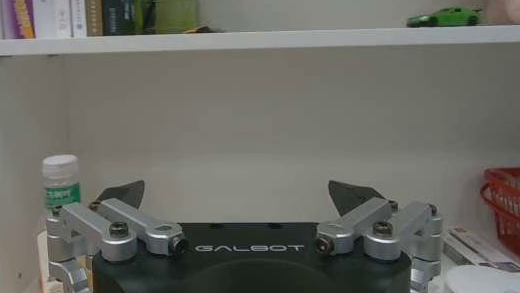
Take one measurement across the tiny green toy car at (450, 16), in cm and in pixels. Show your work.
Actual size: about 7.9 cm
Edges: (409, 18), (480, 16)
Apparent size = sqrt((480 - 409)^2 + (18 - 16)^2) = 71 px
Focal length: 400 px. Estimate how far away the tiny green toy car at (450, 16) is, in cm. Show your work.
Depth = focal length * actual size / apparent size = 400 * 7.9 / 71 = 44.5 cm
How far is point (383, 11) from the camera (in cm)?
66.1
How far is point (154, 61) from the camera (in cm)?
68.5
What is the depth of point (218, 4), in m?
0.674
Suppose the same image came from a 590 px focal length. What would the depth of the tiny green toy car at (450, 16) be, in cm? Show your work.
Depth = focal length * actual size / apparent size = 590 * 7.9 / 71 = 65.6 cm
